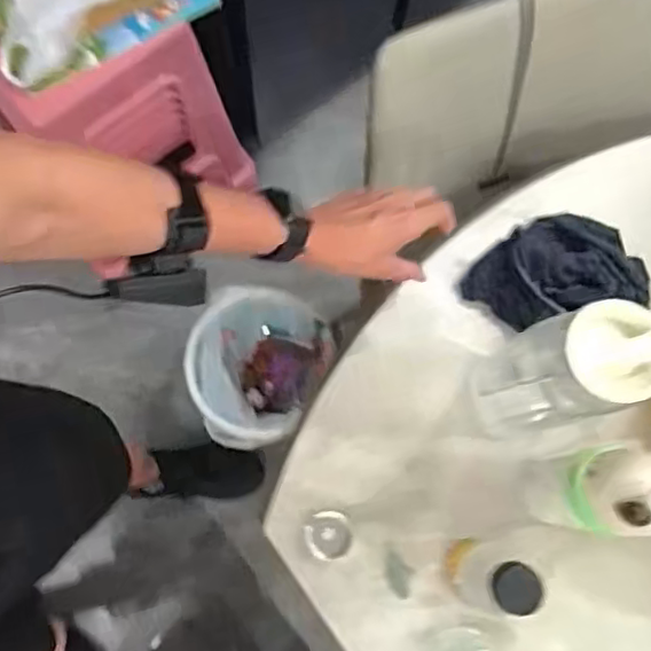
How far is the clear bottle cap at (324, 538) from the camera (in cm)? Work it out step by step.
Edges: (328, 509), (328, 561)
Actual span: about 5.1 cm
Span in the image = 561 - 509 = 52 px
Focal length: about 680 px
Distance = focal length * actual span / span in the image = 680 * 5.1 / 52 = 66.7 cm
